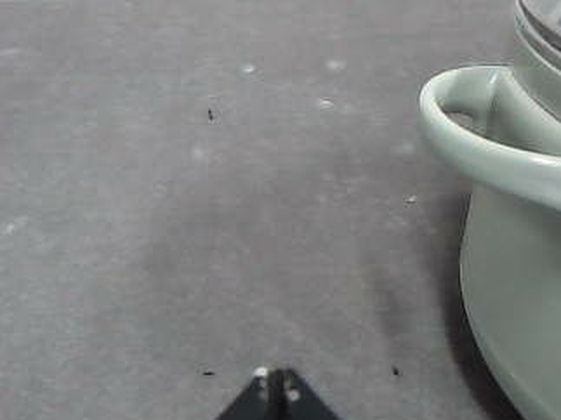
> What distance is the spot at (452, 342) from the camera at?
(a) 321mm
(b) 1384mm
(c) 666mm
a
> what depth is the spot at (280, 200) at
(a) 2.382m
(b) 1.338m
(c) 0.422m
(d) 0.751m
c
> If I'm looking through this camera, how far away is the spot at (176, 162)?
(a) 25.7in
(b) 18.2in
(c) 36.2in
b
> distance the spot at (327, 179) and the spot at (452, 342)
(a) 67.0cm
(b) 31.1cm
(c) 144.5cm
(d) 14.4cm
d
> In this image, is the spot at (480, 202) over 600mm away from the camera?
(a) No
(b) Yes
a
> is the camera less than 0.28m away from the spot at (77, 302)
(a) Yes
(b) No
b
